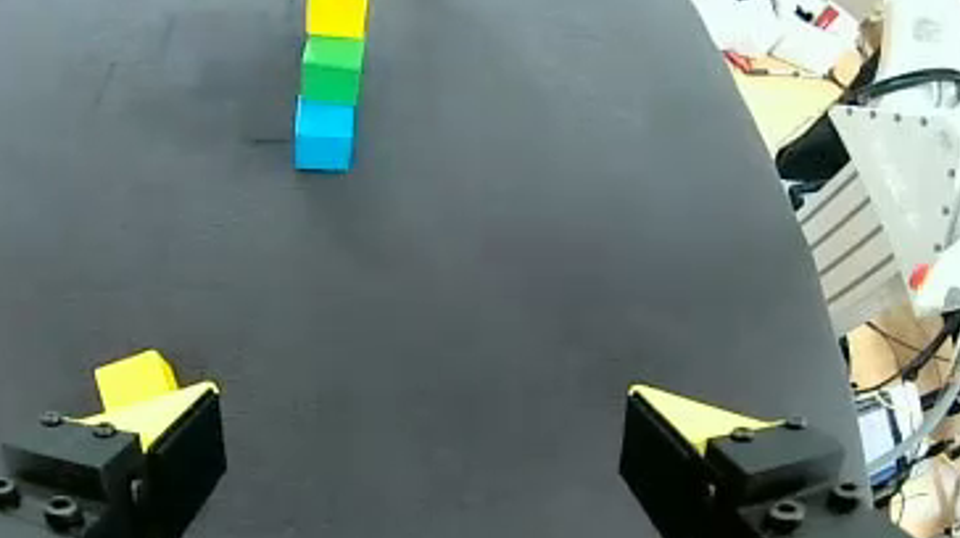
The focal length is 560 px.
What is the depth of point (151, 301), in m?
0.249
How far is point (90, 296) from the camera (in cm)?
24.3
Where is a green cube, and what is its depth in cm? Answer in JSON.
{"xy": [333, 61], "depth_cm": 27.7}
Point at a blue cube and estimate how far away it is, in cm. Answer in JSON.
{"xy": [323, 125], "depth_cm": 29.0}
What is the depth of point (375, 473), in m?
0.223
